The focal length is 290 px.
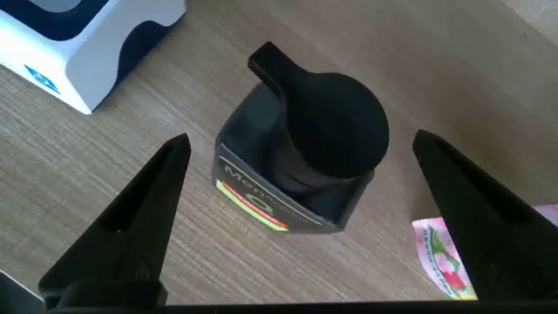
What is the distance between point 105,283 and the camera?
6.2 centimetres

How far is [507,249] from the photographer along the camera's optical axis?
0.076 meters

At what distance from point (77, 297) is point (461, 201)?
0.110 meters

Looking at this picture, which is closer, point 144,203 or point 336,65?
point 144,203

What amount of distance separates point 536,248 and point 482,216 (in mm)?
15

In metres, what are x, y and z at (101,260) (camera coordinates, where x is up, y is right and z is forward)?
(-0.026, -0.044, 0.070)

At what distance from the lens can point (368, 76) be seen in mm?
237

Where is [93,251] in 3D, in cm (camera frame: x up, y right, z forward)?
(-2.4, -4.7, 7.2)

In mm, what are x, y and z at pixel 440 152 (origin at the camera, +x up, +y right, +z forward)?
(1, 60, 104)

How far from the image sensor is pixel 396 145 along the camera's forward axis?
0.233 metres

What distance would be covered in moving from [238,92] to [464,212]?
6.64 inches

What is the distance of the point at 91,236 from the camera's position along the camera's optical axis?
0.075 meters

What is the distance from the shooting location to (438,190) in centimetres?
10.5

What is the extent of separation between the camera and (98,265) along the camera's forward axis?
0.225 ft

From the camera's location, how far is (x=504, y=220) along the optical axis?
8.1 cm

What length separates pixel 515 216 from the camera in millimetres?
81

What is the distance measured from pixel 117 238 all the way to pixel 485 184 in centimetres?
11.0
